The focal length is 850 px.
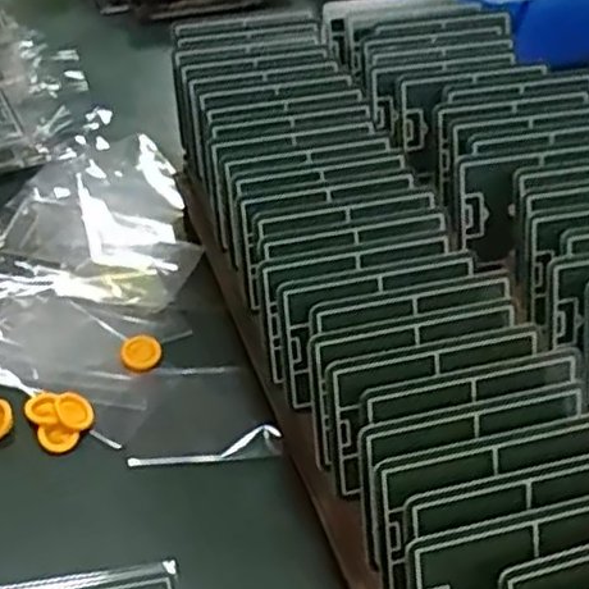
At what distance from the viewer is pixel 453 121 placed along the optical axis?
422 millimetres

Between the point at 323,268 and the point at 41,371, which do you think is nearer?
the point at 323,268

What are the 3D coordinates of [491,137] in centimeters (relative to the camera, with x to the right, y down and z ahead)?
(8.9, -7.2, 41.6)

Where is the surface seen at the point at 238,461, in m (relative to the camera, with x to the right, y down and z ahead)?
(-0.027, 0.079, 0.397)

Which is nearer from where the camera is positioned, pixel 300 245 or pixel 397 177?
pixel 300 245

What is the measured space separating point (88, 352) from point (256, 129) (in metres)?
0.140

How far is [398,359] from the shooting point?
311mm

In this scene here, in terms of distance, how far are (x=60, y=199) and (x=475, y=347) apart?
0.951 feet

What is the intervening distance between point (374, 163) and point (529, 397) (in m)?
0.135

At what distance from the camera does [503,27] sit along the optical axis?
1.643ft

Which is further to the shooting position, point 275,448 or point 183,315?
point 183,315

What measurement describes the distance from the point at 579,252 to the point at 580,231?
1.8cm

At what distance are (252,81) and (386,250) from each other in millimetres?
132

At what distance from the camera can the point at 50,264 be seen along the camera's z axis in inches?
18.34

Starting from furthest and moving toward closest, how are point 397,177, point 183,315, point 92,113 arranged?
point 92,113, point 183,315, point 397,177

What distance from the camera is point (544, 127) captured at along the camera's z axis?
42.3 centimetres

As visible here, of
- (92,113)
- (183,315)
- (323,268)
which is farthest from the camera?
(92,113)

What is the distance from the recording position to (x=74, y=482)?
0.382m

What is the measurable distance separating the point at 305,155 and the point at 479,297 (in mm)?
106

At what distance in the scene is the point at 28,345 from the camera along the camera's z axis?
427 mm

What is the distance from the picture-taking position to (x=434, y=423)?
292 millimetres

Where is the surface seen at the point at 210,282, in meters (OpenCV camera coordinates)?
(-0.047, -0.007, 0.466)

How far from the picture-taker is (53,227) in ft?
1.589
